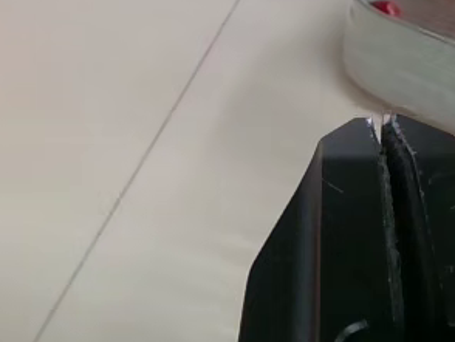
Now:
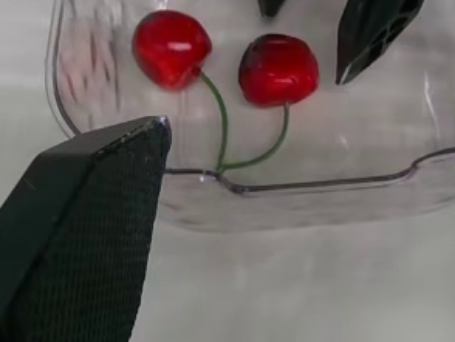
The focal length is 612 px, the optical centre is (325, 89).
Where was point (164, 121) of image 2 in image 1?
on the gripper
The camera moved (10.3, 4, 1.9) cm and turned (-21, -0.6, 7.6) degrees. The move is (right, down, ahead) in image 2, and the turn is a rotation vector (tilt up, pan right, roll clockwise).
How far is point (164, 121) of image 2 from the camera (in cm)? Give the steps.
In image 1: it moves with the camera, so can't triangulate
Depth by eye ~ 9.6 cm
